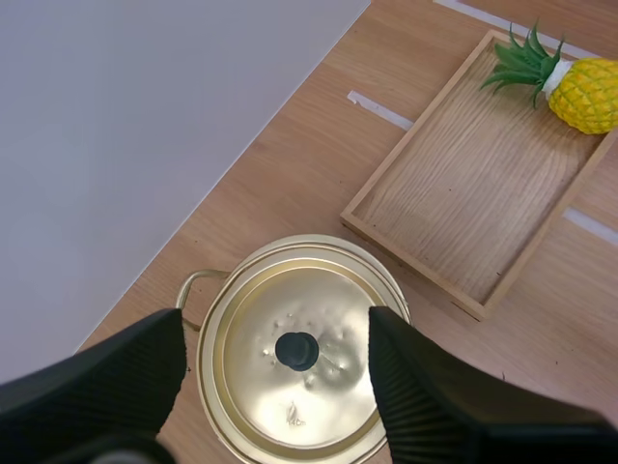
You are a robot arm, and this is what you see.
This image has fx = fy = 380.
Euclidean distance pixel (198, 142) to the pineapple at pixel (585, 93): 35.4 cm
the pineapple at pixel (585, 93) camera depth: 31.8 cm
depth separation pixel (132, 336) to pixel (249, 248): 30.8 cm
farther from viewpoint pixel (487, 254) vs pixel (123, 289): pixel (123, 289)
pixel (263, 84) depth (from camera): 40.1 cm
